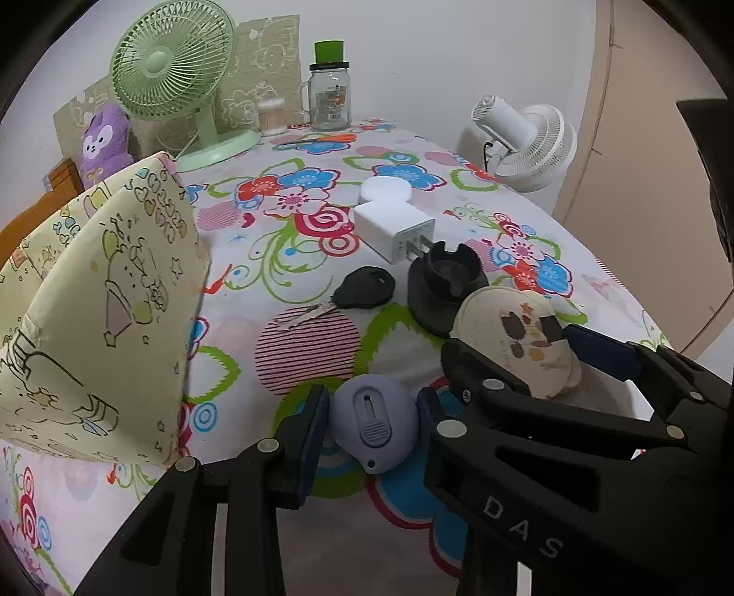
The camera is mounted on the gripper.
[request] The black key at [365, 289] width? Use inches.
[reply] around 1.3 inches
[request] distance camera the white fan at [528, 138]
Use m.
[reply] around 0.510 metres
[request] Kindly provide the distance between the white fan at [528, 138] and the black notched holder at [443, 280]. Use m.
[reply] around 0.660 metres
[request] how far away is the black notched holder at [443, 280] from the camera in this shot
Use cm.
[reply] around 15.7 centimetres
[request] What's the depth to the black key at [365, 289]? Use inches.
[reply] around 6.6 inches
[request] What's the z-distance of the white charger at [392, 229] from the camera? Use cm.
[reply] around 17.2 centimetres
